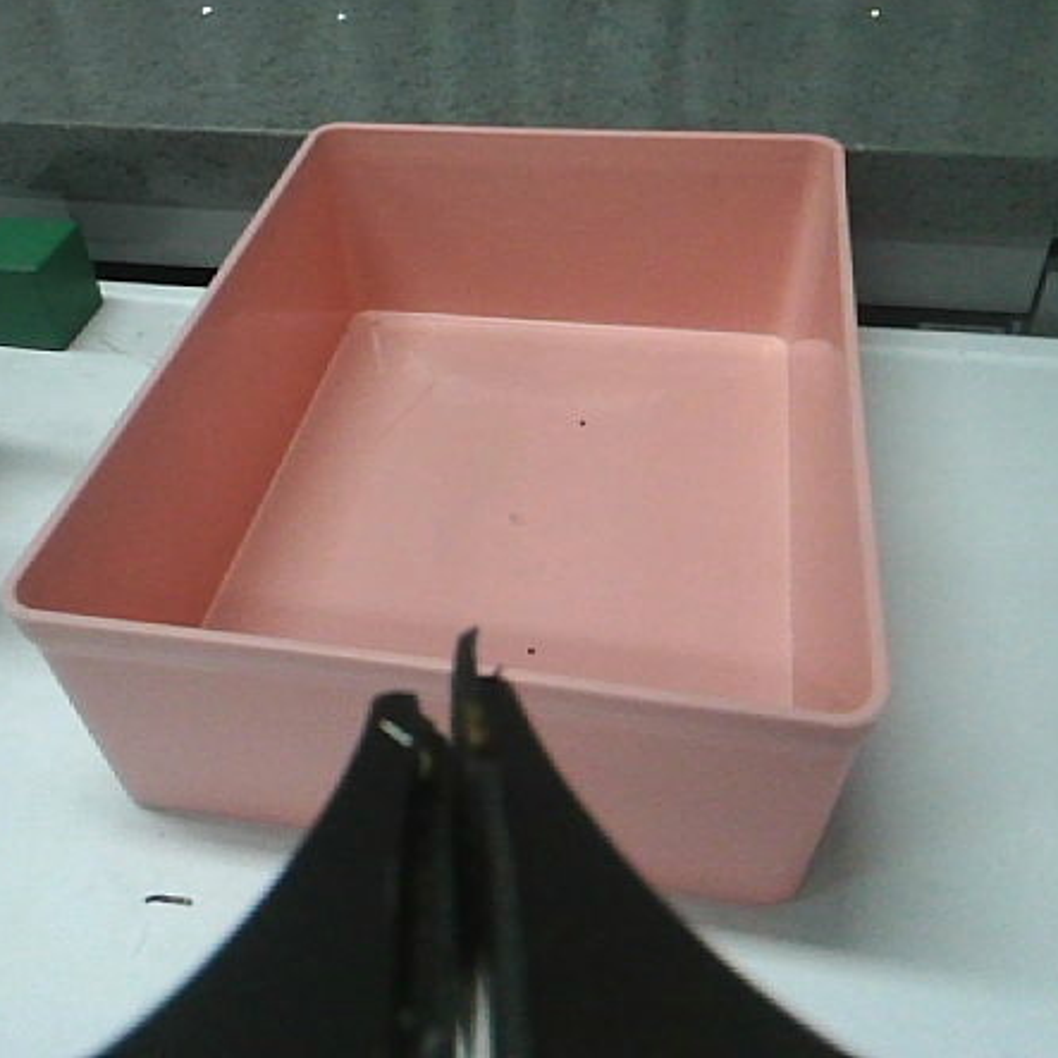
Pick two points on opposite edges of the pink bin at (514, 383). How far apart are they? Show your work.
Actual span: about 23.8 cm
Edge pixels: (65, 501), (869, 520)
Span in pixels = sqrt((869 - 65)^2 + (520 - 501)^2) = 804 px
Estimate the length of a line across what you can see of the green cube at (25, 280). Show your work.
Actual span: about 7.0 cm
Edge pixels: (7, 218), (45, 346)
Span in pixels = sqrt((45 - 7)^2 + (346 - 218)^2) = 134 px
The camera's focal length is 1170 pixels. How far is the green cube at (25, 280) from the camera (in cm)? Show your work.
Distance from the camera = focal length * actual span / span in pixels = 1170 * 7.0 / 134 = 61.1 cm
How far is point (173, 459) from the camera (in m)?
0.422
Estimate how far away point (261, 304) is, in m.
0.493
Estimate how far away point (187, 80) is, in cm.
63.4
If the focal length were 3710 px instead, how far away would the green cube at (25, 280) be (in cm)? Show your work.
Distance from the camera = focal length * actual span / span in pixels = 3710 * 7.0 / 134 = 193.8 cm
